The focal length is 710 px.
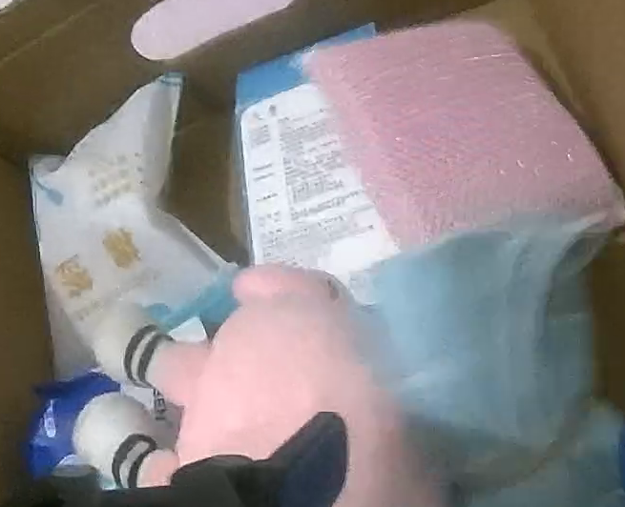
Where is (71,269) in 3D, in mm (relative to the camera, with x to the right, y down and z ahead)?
(-104, 6, 294)

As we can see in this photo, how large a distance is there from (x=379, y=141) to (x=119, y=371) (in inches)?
4.58

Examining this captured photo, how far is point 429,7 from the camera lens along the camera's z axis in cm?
31.3

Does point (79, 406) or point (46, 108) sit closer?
point (79, 406)

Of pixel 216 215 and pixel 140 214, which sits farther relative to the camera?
pixel 216 215

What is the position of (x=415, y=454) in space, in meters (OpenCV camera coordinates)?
(0.026, 0.054, 0.185)

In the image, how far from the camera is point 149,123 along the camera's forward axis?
301mm

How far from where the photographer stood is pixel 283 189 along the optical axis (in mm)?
286

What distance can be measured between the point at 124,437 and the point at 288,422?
6.0 cm

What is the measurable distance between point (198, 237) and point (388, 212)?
11.1cm

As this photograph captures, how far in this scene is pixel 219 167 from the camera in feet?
1.080

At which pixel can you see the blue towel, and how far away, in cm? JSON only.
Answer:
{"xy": [480, 336], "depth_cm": 18.6}

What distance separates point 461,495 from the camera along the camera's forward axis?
195mm

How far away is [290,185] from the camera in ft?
0.935

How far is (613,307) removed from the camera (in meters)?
0.236

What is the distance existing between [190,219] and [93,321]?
6.5 cm

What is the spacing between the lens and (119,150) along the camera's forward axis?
295 mm

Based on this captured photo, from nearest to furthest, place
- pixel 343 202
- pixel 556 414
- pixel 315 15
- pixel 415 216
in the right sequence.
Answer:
pixel 556 414
pixel 415 216
pixel 343 202
pixel 315 15

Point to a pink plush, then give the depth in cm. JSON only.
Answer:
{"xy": [279, 385], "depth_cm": 19.1}
